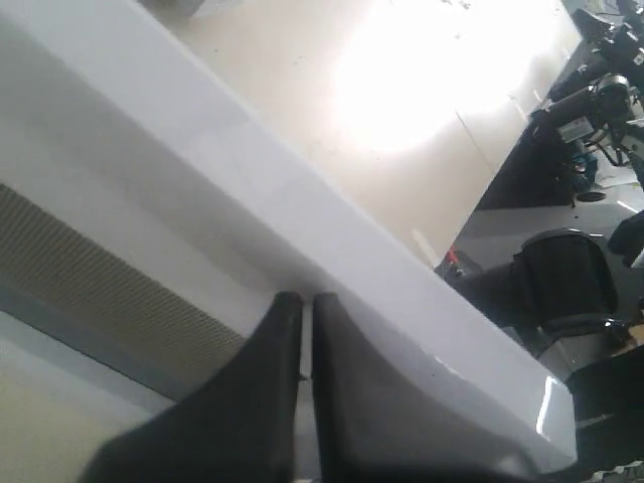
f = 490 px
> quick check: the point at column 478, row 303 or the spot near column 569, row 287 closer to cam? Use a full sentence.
From the camera's viewpoint, the closer of the point at column 478, row 303 and the spot near column 569, row 287 is the spot near column 569, row 287.
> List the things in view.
Dark gripper fingers, a long white beam-like edge, a grey textured strip, a shiny pale surface with glare, and black objects on the right.
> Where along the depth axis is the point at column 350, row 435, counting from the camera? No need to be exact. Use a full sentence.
In camera coordinates, the point at column 350, row 435 has a depth of 6 cm.
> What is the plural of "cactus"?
Cacti or cactuses
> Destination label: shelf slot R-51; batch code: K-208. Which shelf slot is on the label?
R-51
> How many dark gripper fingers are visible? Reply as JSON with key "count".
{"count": 2}
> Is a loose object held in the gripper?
No, none visible
